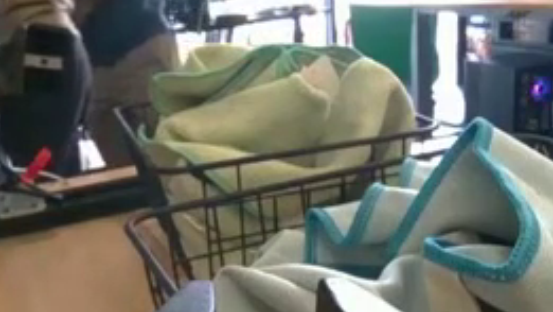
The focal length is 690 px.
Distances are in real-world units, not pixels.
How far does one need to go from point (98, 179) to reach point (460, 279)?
68.8cm

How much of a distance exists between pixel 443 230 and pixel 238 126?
295 millimetres

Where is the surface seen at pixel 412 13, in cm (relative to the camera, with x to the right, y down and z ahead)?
(66.2, -70.1, 356.1)

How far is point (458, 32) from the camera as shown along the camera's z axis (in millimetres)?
3955

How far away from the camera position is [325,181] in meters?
0.508

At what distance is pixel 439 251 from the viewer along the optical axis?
0.788 feet

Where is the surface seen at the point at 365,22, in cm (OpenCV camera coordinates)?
(44.3, -67.8, 364.4)

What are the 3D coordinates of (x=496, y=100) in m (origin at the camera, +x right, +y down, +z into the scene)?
(1.151, -0.284, 3.787)

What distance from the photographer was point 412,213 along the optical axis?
31.4 cm

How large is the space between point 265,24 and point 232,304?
14.909ft

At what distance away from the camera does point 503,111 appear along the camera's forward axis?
12.293 ft

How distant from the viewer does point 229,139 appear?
0.578 meters

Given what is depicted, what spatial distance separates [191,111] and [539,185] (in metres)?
0.361

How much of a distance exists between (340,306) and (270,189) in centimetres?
39.1

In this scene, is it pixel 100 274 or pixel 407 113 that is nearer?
pixel 407 113

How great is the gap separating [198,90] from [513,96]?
3.309m

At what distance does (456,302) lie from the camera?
0.791 feet

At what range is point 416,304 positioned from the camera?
248 mm

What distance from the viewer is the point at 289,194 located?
502 millimetres
